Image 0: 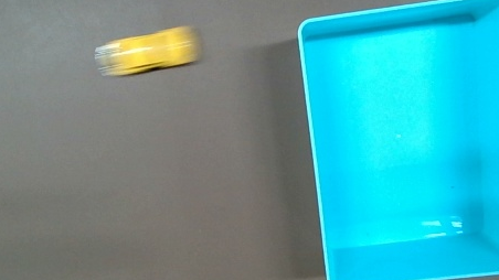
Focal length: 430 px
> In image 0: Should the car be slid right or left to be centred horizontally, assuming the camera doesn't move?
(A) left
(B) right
B
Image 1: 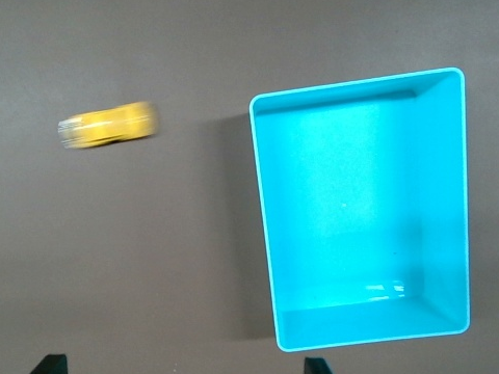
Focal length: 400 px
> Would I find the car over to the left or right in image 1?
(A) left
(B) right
A
